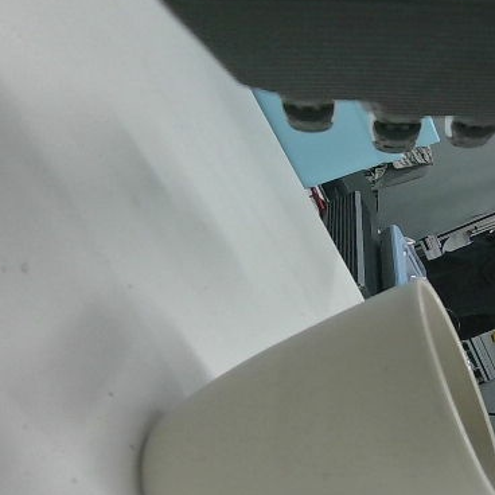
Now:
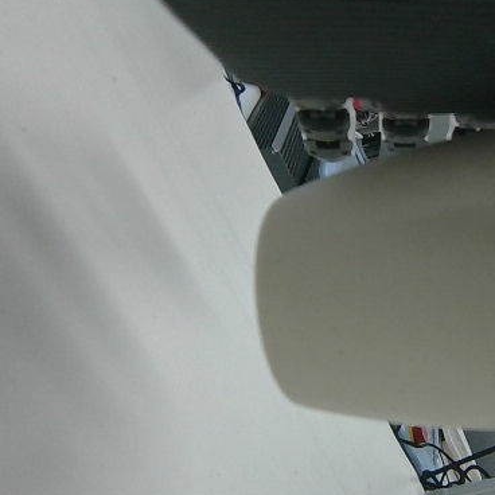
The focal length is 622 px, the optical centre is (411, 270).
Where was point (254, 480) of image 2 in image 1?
out of view
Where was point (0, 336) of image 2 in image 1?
out of view
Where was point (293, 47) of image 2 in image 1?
on the gripper
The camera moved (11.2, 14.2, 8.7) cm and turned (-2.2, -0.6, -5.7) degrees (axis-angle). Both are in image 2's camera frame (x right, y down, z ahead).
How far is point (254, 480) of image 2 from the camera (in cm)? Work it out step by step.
In image 1: out of view, so can't triangulate
Estimated depth: about 35.4 cm
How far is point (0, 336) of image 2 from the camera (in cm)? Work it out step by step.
In image 1: out of view, so can't triangulate
Estimated depth: about 21.5 cm
